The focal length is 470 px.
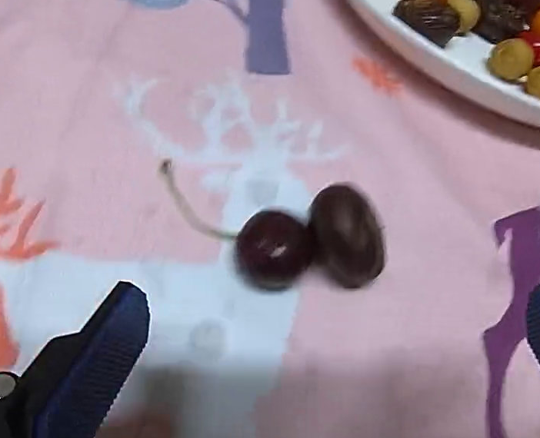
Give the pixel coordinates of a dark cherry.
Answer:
[275,250]

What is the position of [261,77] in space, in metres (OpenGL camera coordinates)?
(-0.005, 0.071, -0.231)

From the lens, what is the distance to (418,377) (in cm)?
16.3

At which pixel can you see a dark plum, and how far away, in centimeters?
[348,236], 16.0 centimeters

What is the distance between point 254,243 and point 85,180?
7.6 centimetres

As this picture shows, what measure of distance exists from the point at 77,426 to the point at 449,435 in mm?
129

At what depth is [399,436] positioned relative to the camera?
15.0 cm

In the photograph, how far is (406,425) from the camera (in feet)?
0.50

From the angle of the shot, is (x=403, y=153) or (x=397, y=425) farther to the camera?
(x=403, y=153)

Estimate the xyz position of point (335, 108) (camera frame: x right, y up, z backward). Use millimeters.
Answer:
(31, 54, -225)

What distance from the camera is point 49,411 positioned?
0.233 ft

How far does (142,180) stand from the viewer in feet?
0.61

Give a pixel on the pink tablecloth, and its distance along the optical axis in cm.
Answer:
[35, 82], 20.3 cm

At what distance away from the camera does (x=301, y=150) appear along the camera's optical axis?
8.23 inches

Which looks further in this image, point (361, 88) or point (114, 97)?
point (361, 88)

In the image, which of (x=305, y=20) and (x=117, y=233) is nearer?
(x=117, y=233)

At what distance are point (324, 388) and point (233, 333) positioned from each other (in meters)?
0.04

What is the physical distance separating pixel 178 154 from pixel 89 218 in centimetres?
4.8

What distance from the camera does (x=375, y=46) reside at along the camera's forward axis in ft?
0.84

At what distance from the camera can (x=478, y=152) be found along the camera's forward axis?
0.741ft
